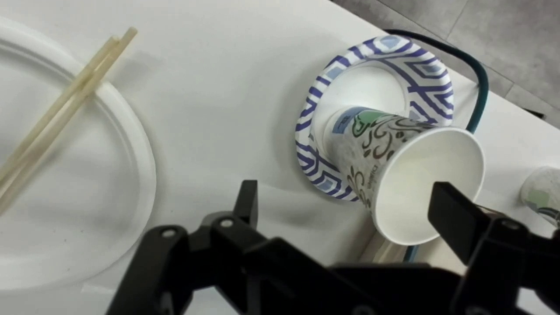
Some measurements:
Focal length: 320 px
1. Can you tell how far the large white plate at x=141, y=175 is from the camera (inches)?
10.3 inches
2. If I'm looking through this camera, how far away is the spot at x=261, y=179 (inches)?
12.2 inches
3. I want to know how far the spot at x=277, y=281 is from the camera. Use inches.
3.3 inches
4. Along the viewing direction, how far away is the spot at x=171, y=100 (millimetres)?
259 millimetres
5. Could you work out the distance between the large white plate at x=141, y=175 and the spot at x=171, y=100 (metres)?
0.065 metres
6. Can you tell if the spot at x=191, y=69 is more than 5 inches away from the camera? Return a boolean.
true
